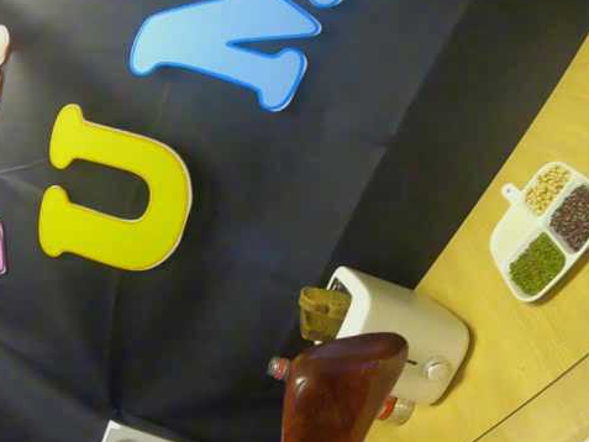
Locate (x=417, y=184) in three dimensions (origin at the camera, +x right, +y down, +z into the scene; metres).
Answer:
(0.199, -0.073, 0.627)

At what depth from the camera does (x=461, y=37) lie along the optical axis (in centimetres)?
51.7

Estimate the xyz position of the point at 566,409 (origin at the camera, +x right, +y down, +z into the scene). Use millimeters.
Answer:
(248, 181, 258)

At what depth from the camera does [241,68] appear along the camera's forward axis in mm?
606

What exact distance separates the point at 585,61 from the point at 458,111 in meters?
0.24

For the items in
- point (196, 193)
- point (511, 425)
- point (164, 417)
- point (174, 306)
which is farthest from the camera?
point (164, 417)

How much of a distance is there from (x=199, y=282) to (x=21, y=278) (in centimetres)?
52.1

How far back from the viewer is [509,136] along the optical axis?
22.20 inches

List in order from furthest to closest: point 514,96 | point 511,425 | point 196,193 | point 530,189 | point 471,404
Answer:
point 196,193 → point 514,96 → point 530,189 → point 471,404 → point 511,425

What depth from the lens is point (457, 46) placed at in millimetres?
525

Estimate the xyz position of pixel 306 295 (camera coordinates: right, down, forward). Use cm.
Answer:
(1.7, 11.9, 54.9)

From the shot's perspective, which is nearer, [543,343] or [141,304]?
[543,343]

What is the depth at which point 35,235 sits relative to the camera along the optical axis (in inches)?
30.88

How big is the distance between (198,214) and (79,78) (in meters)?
0.40

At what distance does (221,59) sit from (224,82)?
0.04 metres

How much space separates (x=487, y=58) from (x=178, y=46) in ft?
1.62

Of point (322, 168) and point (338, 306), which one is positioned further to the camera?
point (322, 168)

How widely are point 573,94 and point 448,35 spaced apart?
0.21 m

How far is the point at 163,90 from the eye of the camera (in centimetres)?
63.7

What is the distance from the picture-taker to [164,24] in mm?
588

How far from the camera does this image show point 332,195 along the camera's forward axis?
66.3cm

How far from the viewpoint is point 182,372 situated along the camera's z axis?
86.4cm

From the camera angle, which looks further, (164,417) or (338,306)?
(164,417)
